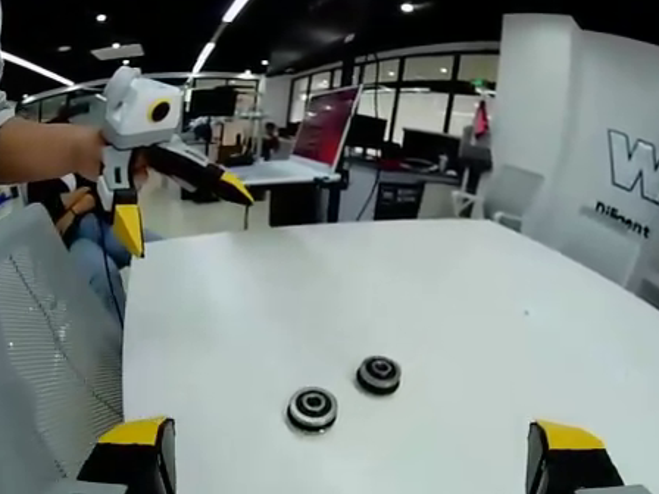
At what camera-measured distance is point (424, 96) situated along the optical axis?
381.8 cm

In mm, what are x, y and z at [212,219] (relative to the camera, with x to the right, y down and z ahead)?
(-1187, -287, 3008)

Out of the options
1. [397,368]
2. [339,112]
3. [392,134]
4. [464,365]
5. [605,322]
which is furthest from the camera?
[392,134]

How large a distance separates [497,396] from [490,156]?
98.30 inches

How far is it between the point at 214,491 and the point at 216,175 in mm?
289

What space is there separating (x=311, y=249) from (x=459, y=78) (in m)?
3.821

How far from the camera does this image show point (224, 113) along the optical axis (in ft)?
11.187

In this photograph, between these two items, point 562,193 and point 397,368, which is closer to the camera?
point 397,368

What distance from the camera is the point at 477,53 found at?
2.925m

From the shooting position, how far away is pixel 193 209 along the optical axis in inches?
128.99

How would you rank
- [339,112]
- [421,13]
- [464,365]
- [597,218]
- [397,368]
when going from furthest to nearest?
[421,13] → [597,218] → [339,112] → [464,365] → [397,368]

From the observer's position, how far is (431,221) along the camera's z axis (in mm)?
947

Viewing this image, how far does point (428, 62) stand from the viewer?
361.1 cm

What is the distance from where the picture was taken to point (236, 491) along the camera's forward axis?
0.547ft

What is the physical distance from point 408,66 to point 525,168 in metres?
2.798

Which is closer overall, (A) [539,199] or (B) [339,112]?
(B) [339,112]

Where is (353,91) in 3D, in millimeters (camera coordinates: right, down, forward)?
(55, -395, 721)

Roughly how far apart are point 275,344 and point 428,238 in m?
0.551

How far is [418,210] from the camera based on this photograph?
2.466 metres

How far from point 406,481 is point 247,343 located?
221 millimetres

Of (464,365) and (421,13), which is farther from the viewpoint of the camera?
(421,13)

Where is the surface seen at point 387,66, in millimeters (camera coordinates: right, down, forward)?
(851, -2844, 4244)

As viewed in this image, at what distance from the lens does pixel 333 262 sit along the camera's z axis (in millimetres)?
563
